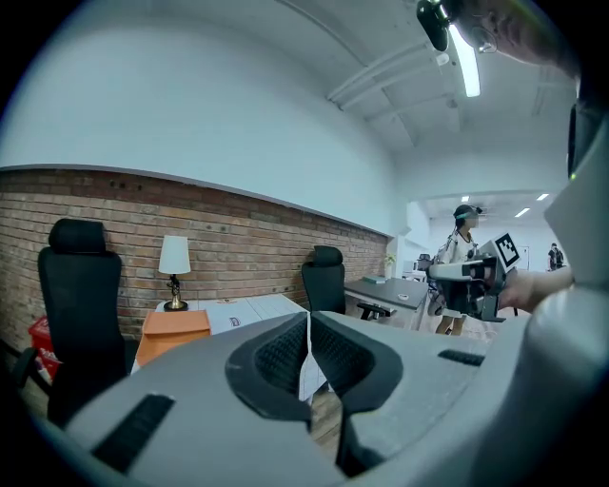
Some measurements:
Q: How much distance separates the camera from the spot at (335,166)? Give it in mm. Return JSON.
A: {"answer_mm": 1273}
Q: At which pixel can you see a lamp, and how far away, in mm? Return JSON.
A: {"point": [173, 260], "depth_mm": 527}
